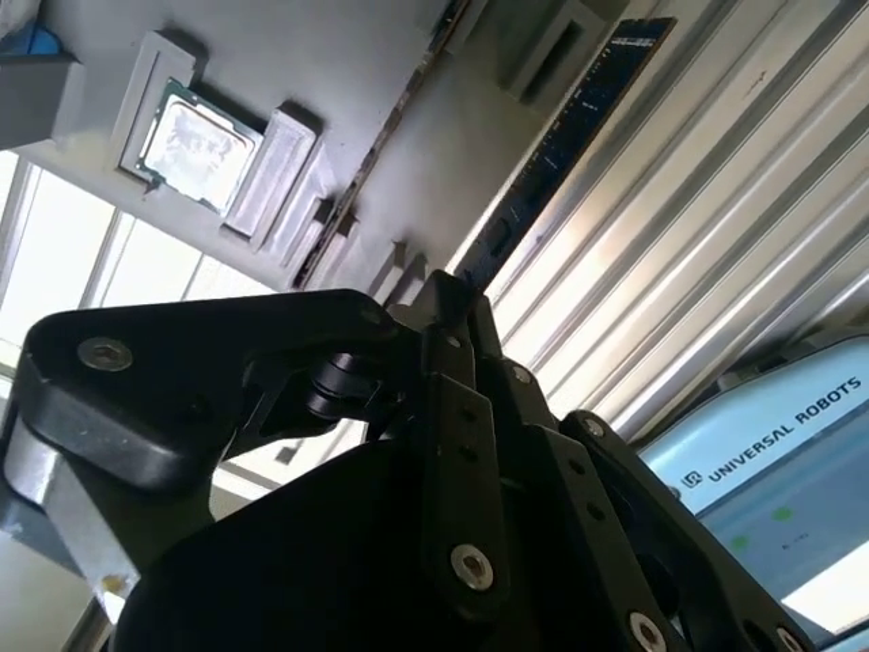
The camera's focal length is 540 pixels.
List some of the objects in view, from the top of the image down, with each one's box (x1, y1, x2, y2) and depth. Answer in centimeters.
1. silver CPU chip: [138, 80, 262, 216]; 20.0 cm
2. blue plastic object: [641, 336, 869, 599]; 26.6 cm

